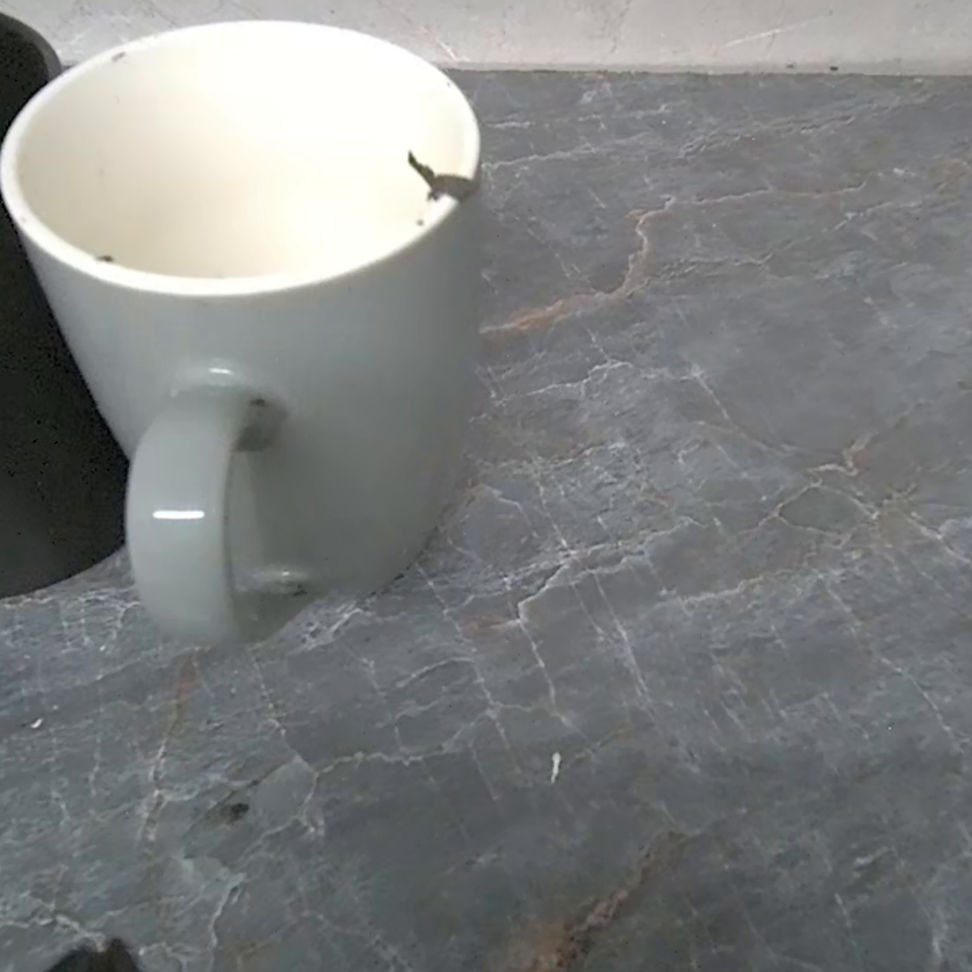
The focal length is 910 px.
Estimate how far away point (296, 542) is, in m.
0.178
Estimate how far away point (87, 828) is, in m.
0.188
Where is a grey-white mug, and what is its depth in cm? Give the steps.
Location: (289, 333)
Edge pixels: (84, 378), (475, 240)
Apparent size = √((475 − 84)² + (378 − 240)²) = 415 px
Physical size ≈ 7.1 cm
Distance from the camera = focal length × physical size ÷ apparent size = 910 × 7.1 ÷ 415 = 15.6 cm
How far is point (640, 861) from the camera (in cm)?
19.1
